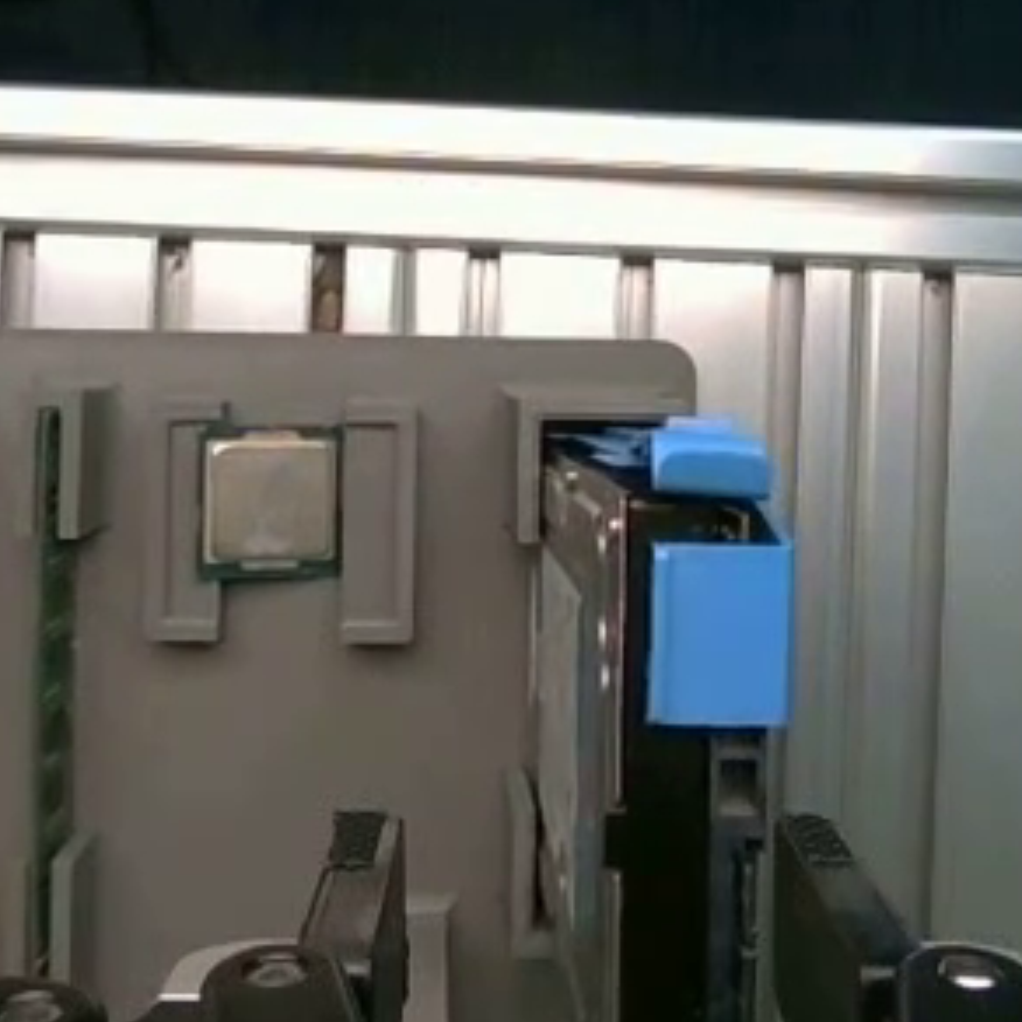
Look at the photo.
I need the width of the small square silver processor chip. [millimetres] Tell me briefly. Something like 32 mm.
